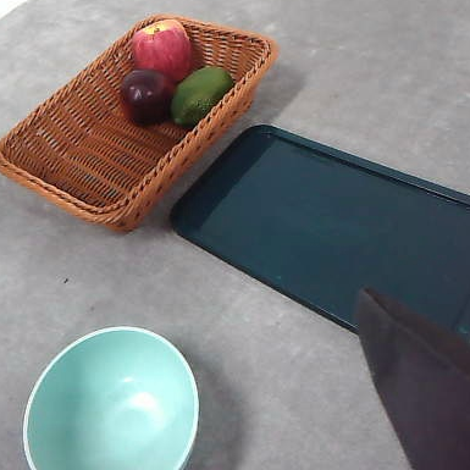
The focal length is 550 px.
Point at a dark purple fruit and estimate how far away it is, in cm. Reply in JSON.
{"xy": [147, 93], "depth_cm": 58.0}
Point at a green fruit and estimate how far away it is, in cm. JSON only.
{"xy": [200, 93], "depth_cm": 56.4}
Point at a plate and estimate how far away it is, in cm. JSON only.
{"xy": [339, 220], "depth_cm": 48.9}
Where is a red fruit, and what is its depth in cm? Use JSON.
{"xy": [164, 47], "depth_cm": 61.5}
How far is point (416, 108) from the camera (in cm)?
56.6
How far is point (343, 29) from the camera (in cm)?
68.2
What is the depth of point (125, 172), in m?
0.581
